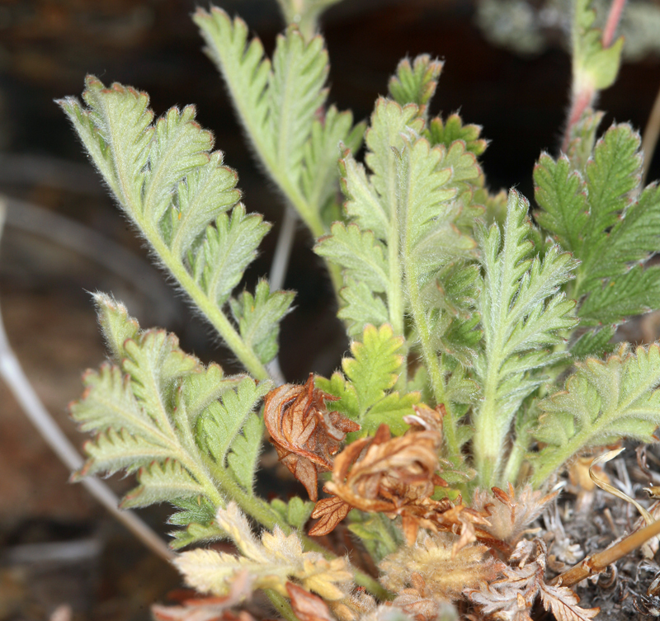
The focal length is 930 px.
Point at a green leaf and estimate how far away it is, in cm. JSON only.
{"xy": [173, 195], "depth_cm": 12.7}
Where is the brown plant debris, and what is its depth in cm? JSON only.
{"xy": [387, 478], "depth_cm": 10.8}
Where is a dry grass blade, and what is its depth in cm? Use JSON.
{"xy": [614, 489], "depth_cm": 12.0}
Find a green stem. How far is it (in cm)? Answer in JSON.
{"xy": [428, 349], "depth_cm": 12.1}
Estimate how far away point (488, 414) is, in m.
0.125
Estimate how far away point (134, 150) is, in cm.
12.0
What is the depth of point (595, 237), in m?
0.127
